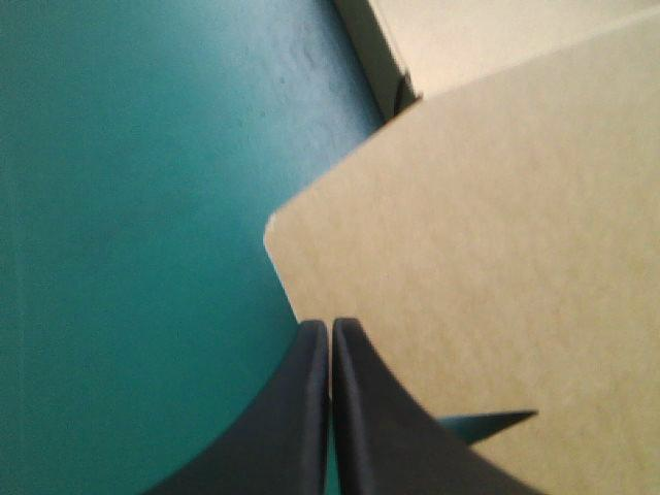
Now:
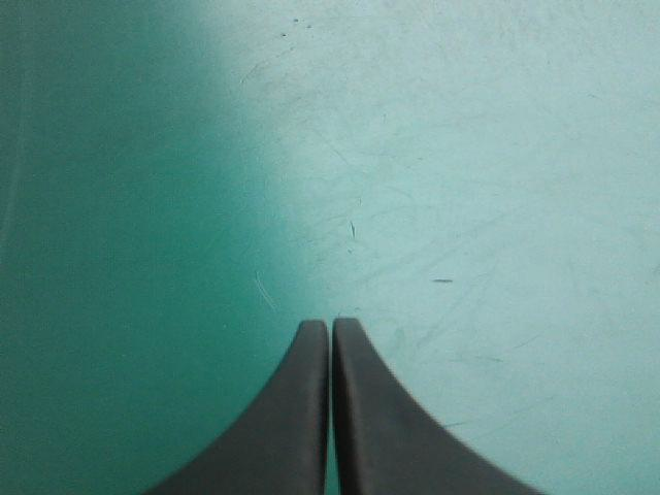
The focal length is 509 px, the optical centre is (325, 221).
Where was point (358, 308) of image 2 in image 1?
hidden
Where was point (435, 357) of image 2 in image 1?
hidden
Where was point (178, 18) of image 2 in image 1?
[154, 134]
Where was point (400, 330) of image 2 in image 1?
hidden
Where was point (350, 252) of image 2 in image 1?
hidden
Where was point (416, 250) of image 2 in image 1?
hidden
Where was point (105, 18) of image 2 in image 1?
[90, 136]
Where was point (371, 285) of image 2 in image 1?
hidden
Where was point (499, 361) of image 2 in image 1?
hidden
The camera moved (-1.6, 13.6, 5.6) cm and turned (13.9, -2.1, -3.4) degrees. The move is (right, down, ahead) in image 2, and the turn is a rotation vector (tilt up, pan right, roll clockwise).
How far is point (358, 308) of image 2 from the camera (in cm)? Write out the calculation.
Same point in image 1: hidden, so can't triangulate
Depth: about 22.4 cm
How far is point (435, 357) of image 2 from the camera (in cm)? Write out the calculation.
Same point in image 1: hidden, so can't triangulate
Depth: about 21.5 cm
